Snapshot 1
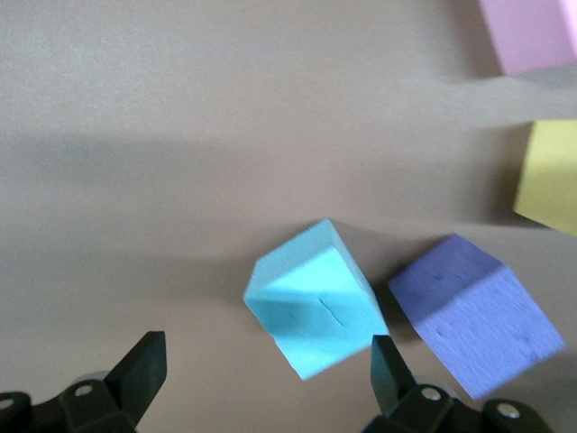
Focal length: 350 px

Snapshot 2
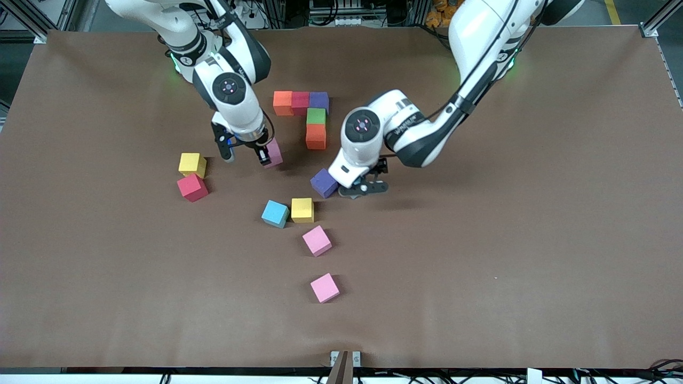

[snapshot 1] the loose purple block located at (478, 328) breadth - 2 in.
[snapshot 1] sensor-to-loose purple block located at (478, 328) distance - 7 in.
